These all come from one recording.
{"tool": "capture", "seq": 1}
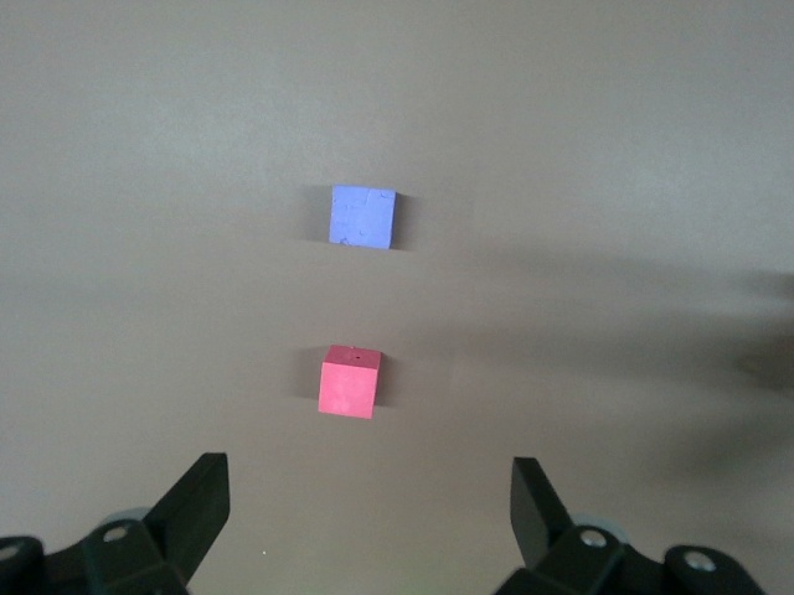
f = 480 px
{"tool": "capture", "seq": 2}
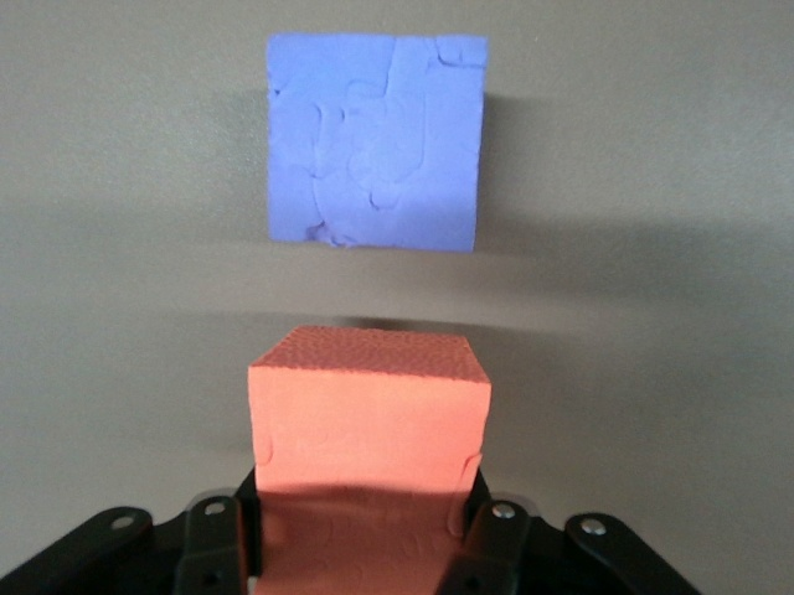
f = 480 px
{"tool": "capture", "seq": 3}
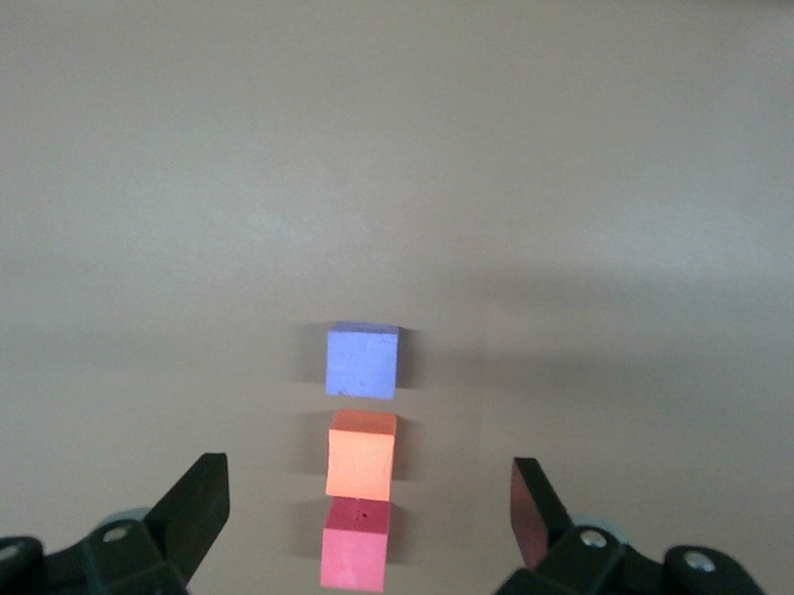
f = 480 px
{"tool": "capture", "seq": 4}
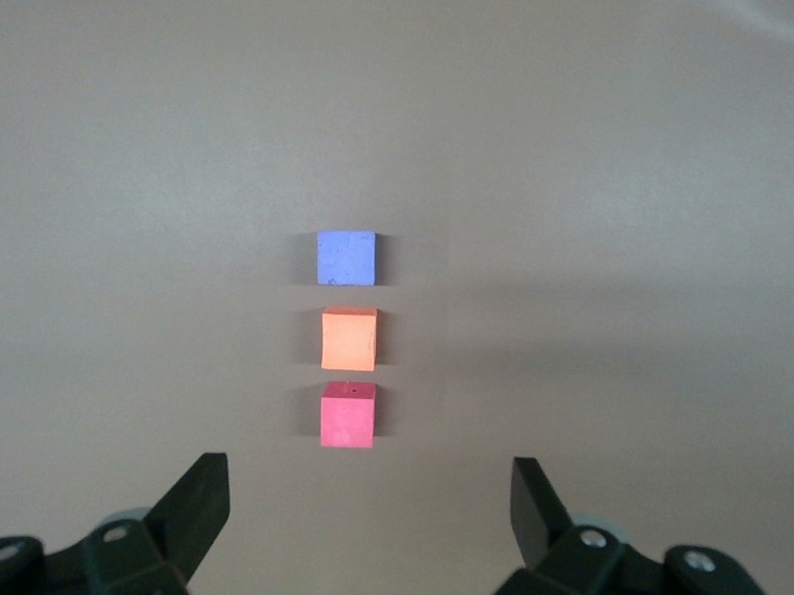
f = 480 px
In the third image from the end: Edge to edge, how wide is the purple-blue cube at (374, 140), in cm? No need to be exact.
Close to 6 cm.
